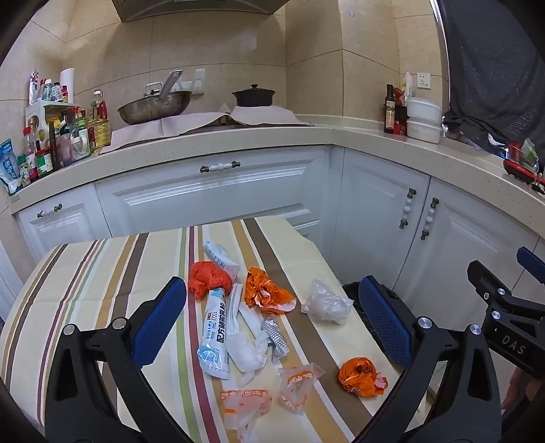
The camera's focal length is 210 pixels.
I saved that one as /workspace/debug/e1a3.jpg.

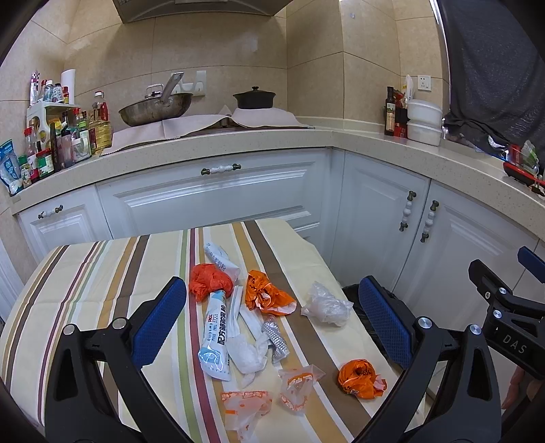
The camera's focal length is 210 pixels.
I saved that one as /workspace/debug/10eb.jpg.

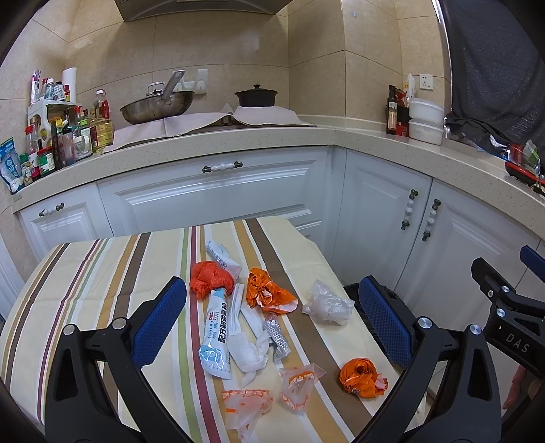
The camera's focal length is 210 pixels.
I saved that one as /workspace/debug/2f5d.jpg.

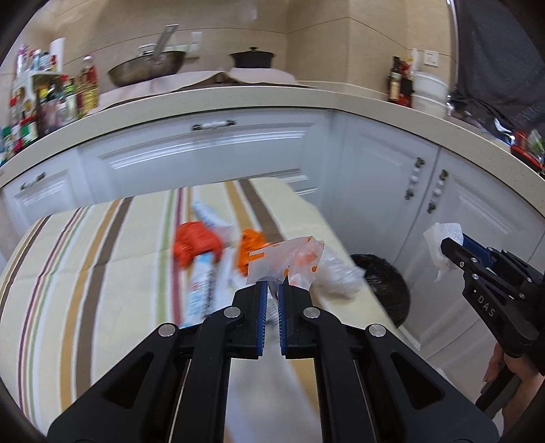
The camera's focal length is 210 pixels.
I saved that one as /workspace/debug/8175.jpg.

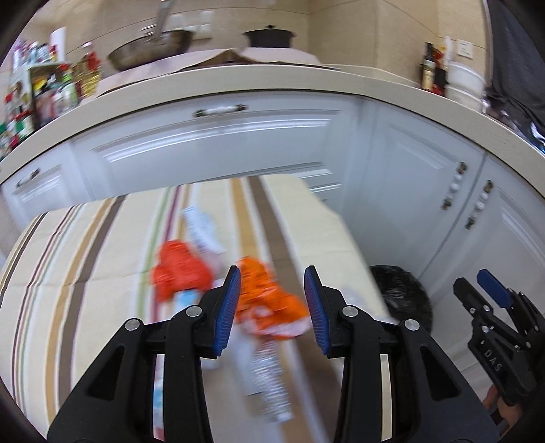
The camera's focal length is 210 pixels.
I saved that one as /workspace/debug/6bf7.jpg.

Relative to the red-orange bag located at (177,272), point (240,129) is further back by twenty-nine centimetres.
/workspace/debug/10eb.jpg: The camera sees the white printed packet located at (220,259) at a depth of thirty-six centimetres.
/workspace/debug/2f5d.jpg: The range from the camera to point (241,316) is twenty-eight centimetres.
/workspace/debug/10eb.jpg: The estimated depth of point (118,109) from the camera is seventy-five centimetres.
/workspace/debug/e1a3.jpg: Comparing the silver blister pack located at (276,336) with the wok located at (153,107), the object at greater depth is the wok.
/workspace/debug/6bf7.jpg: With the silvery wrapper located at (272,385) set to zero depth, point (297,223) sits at eighteen centimetres.
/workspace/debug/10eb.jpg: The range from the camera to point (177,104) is sixty-two centimetres.
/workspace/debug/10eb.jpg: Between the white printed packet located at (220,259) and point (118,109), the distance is one hundred three centimetres.
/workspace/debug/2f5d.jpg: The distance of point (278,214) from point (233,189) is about twenty centimetres.
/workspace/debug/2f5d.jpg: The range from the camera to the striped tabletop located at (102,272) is thirty-three centimetres.
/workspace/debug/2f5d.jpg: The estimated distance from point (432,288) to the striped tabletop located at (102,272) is eighty-four centimetres.
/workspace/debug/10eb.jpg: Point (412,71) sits seventy-two centimetres from the camera.
